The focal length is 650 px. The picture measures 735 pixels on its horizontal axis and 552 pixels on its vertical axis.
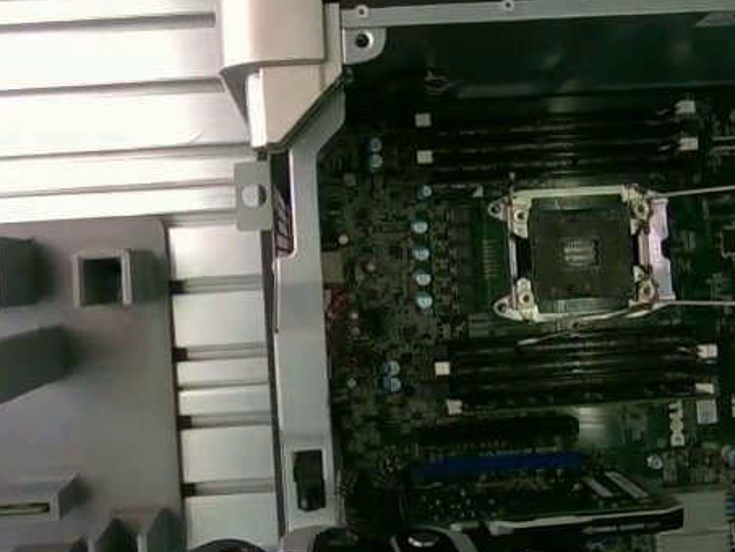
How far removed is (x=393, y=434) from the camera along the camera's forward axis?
0.367 m

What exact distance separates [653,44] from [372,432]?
239 millimetres

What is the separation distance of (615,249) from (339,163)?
164mm

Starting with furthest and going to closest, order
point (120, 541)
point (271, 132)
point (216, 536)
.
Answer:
point (216, 536) → point (120, 541) → point (271, 132)

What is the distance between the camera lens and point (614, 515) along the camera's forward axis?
0.305 metres

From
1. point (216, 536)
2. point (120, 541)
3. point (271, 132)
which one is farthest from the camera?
point (216, 536)

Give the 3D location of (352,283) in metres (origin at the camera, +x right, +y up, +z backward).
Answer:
(-0.009, -0.004, -0.363)

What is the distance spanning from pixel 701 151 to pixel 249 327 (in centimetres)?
28.3

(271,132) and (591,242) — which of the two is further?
(591,242)

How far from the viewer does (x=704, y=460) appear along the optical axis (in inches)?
15.01

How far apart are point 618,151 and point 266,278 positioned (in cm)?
21.3

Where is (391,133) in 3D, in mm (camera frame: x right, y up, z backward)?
(14, 80, -362)

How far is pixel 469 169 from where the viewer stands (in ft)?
1.200

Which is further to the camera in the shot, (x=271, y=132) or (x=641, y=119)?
(x=641, y=119)

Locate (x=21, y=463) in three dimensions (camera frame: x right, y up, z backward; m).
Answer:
(-0.200, -0.109, -0.364)

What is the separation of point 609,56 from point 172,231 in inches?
9.83

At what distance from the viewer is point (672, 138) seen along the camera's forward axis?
369 millimetres

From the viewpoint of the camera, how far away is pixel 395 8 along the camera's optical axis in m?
0.212

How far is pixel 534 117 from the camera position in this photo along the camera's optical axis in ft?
1.208

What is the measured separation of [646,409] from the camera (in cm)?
37.8

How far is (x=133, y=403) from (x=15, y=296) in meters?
0.089

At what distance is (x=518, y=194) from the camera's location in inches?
14.51
